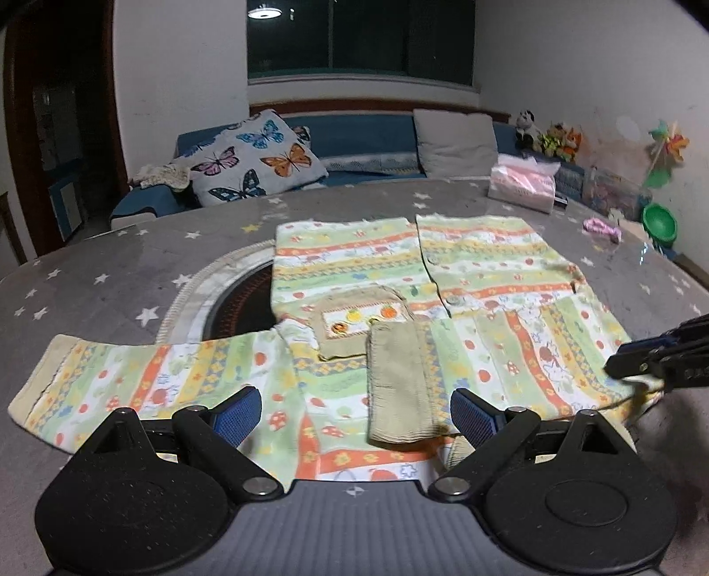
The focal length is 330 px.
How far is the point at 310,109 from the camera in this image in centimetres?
187.0

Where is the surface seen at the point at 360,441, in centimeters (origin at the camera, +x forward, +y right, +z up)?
(17.4, 0.2, -7.3)

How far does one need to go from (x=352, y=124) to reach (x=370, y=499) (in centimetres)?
201.9

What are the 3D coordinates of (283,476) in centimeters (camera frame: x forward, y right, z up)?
(15.5, -3.9, -8.7)

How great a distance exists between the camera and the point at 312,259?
35.2 cm

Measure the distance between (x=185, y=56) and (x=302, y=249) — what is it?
1.859m

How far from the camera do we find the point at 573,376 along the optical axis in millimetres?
205

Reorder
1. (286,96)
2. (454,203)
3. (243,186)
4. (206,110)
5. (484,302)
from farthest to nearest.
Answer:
(286,96), (206,110), (243,186), (454,203), (484,302)

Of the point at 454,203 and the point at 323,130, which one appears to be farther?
the point at 323,130

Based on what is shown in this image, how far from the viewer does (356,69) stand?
220.3 centimetres

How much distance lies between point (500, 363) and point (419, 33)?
3191mm

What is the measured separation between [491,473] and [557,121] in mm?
2743

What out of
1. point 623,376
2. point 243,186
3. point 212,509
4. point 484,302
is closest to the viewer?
point 212,509

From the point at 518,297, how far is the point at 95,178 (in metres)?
3.774

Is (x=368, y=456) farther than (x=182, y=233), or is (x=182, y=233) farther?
(x=182, y=233)

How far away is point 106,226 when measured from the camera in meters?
2.307

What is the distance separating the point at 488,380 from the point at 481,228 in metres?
0.271

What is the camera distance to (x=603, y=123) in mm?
1462

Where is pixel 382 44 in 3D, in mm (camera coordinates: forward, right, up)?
(2123, 222, 2295)

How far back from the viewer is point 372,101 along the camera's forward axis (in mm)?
1994

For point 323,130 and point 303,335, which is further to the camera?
point 323,130

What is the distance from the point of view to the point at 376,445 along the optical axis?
6.86 inches

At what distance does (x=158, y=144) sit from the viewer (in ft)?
4.879
